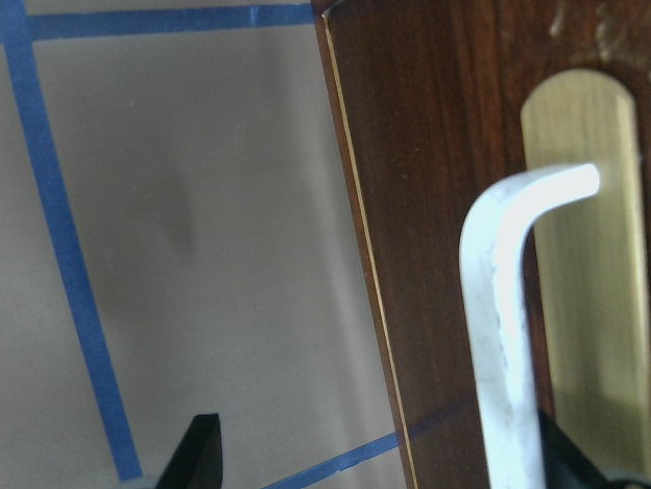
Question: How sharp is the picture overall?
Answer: It is somewhat soft and grainy, though the main shapes are easy to make out.

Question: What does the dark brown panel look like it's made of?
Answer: Wood or wood veneer

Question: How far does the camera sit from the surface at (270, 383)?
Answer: 10.0 in

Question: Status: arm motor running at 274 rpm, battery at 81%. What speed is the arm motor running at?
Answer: 274 rpm

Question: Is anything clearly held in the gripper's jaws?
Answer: Nothing clearly held

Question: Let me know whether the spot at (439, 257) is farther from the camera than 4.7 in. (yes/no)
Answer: yes

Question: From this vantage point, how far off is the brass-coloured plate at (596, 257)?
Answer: 4.7 in

